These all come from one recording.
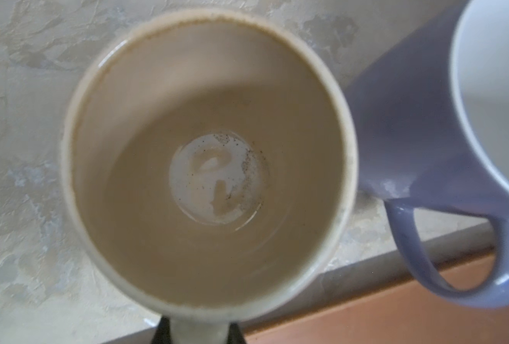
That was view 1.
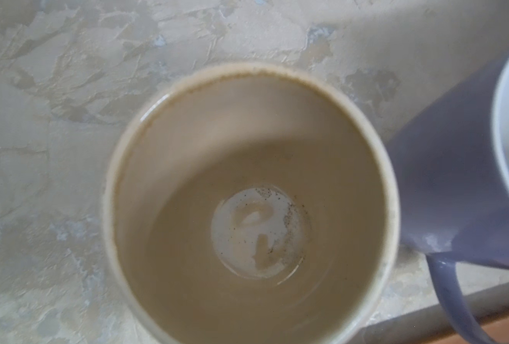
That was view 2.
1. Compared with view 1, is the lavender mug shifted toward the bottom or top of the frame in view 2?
bottom
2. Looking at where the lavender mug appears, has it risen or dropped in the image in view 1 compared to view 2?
risen
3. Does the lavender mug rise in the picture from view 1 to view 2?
no
